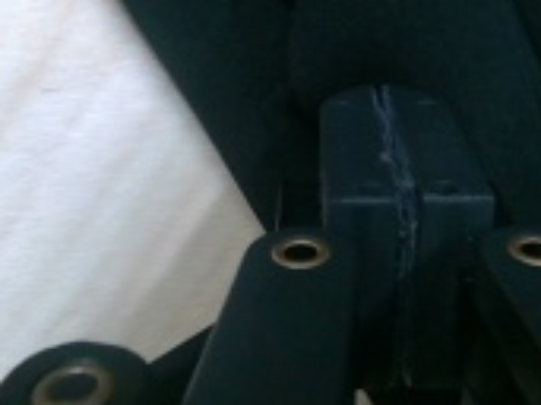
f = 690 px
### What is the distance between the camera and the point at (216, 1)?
Around 105 mm.

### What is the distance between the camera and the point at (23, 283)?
Around 111 mm.

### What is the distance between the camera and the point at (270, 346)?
Around 63 mm.

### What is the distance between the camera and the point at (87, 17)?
Around 121 mm.

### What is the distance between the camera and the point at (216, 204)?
Around 113 mm.

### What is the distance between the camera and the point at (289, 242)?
Around 77 mm.

